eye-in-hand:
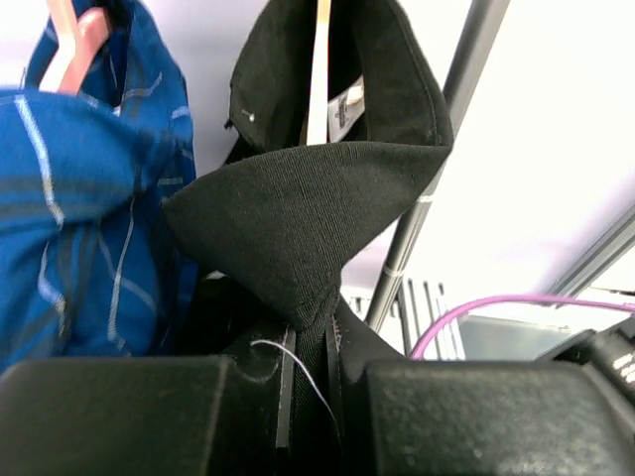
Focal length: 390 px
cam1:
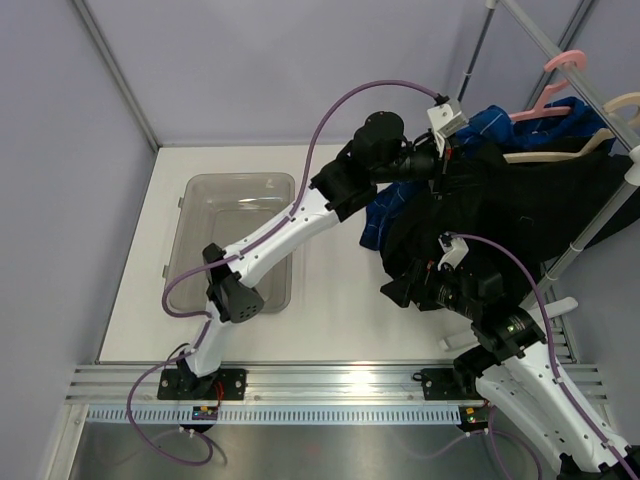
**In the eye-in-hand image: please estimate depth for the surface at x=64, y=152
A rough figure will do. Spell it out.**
Fifteen centimetres.

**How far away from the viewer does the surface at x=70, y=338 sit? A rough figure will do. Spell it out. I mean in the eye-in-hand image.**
Nineteen centimetres.

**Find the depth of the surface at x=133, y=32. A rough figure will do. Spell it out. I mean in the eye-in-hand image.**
Twenty-three centimetres.

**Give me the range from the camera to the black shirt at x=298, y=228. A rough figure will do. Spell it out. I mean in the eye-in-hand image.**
Nine centimetres.

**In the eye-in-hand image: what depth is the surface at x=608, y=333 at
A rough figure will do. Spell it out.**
Twenty-seven centimetres.

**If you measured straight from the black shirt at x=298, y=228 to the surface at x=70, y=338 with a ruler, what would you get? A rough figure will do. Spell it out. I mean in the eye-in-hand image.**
Sixteen centimetres.

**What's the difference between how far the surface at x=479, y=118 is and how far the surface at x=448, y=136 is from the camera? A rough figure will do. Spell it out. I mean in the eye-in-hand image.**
Thirty-six centimetres.

